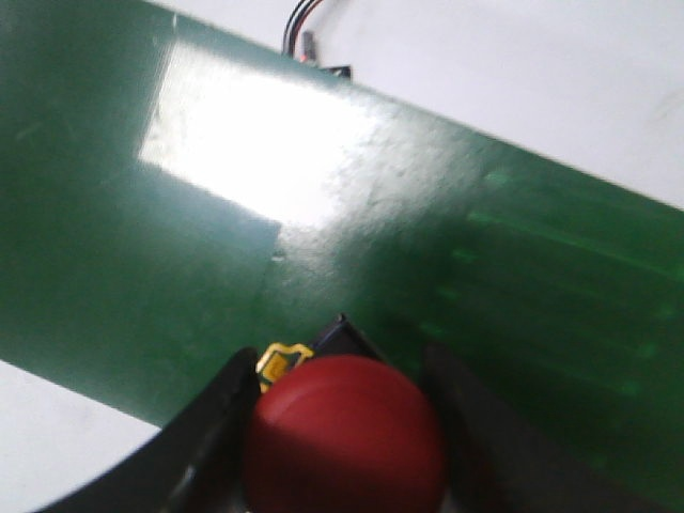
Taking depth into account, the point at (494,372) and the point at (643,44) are 17.8 centimetres apart.
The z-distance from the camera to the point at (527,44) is 25.7 centimetres.
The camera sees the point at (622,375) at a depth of 18.9 centimetres.
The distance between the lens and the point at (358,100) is 19.2 centimetres.
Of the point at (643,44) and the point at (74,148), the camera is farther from the point at (643,44).
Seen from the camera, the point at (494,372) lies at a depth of 19.3 centimetres.
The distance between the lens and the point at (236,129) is 19.7 centimetres.
